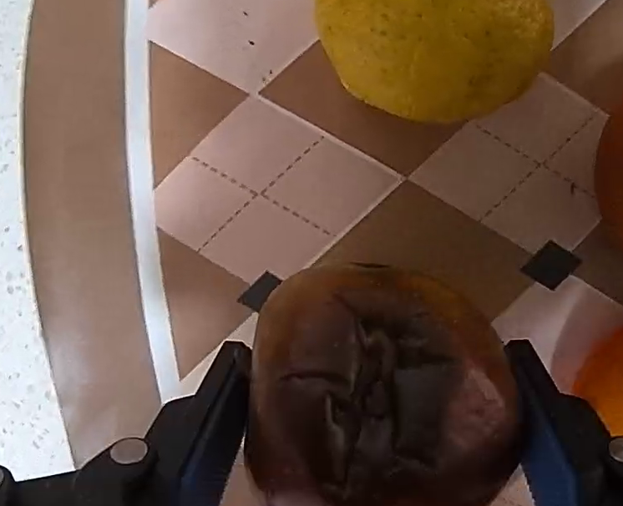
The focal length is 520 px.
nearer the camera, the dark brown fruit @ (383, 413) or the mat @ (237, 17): The dark brown fruit
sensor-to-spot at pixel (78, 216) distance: 15.7 centimetres
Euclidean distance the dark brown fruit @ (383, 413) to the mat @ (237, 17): 12.3 centimetres
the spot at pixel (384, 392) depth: 8.2 centimetres
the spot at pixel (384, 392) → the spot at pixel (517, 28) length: 7.7 centimetres
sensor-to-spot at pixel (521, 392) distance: 9.3 centimetres
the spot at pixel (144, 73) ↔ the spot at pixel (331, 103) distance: 6.2 centimetres
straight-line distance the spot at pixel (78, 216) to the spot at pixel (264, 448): 10.8 centimetres
